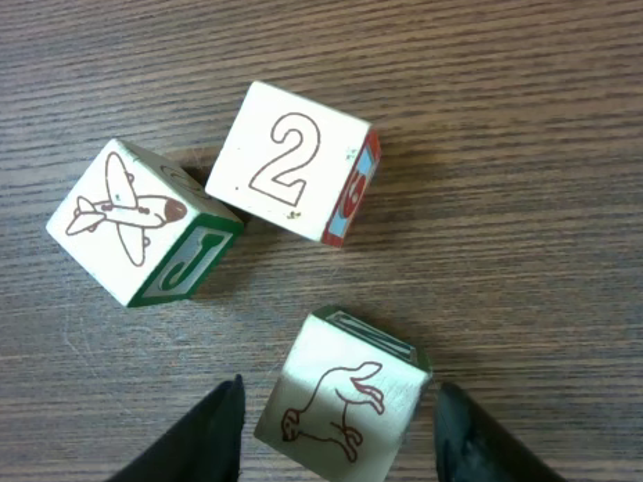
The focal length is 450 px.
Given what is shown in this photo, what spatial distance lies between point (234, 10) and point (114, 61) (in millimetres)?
43

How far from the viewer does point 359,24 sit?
0.433 feet

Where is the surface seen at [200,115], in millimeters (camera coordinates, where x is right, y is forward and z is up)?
(-37, 139, 39)

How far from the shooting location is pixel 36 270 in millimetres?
146

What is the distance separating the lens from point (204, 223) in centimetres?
11.0

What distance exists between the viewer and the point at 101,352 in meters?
0.14

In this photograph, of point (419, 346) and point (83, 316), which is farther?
point (83, 316)

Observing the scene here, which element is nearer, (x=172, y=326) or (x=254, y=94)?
(x=254, y=94)

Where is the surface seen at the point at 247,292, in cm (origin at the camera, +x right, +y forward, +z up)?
(-2.1, 13.2, -1.5)

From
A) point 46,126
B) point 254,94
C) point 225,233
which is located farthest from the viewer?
point 46,126

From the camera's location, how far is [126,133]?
0.14 m

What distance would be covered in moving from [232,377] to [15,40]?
0.443 feet

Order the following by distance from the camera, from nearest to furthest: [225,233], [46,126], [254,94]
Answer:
[254,94]
[225,233]
[46,126]

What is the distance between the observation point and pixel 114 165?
0.11m

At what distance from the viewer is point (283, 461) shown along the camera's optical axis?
0.13m

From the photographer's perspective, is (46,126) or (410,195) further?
(46,126)

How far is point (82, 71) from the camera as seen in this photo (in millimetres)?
149

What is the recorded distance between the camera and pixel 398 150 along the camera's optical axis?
0.415ft

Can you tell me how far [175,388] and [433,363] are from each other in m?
0.07

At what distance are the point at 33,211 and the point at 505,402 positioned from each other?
0.505ft

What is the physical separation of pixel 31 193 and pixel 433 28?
0.14 meters

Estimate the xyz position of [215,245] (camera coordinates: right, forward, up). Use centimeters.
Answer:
(-2.9, 12.4, -0.1)

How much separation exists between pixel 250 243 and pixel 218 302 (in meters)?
0.02
